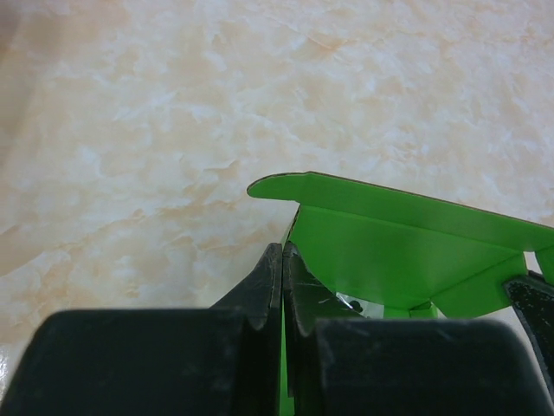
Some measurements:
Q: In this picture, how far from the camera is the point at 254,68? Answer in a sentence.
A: That's 11.9 inches.
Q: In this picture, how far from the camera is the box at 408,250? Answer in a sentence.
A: That's 6.9 inches.
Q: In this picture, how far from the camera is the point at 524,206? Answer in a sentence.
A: That's 12.9 inches.
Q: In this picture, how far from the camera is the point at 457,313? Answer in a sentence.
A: That's 8.0 inches.
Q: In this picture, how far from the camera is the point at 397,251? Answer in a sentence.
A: That's 7.0 inches.
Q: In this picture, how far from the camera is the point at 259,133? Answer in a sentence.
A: That's 10.9 inches.
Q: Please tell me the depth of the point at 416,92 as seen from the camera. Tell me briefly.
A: About 13.7 inches.
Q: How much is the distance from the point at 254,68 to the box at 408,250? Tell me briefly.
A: approx 8.4 inches
